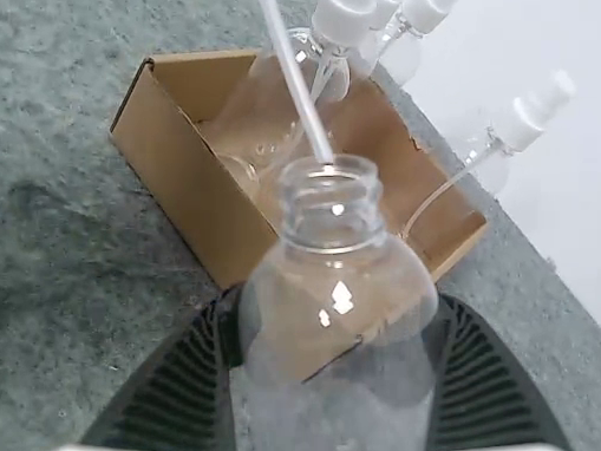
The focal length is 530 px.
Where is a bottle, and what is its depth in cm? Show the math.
Position in the image: (340, 300)
Endpoints: (240, 314), (433, 314)
Size in the image = 433 - 240 = 193 px
True size: about 4.3 cm
Distance = focal length * true size / size in the image = 530 * 4.3 / 193 = 11.8 cm
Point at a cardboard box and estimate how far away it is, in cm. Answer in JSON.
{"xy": [182, 178], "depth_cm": 23.5}
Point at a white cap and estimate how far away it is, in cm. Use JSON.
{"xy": [431, 1], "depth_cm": 28.1}
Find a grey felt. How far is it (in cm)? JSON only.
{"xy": [85, 274], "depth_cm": 21.3}
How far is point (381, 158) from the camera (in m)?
0.354
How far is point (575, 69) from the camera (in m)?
0.414
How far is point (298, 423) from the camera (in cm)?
11.4
